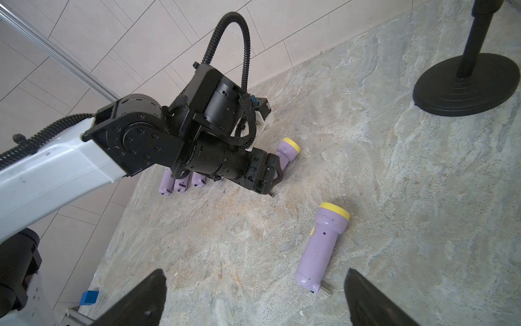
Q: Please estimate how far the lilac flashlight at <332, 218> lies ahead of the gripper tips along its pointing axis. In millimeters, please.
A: About 157 mm
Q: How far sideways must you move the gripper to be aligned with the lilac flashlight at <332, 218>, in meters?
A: 0.119 m right
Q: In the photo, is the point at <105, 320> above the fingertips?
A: No
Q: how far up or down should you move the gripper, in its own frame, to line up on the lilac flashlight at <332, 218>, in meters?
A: 0.093 m down
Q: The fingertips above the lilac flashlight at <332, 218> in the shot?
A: No
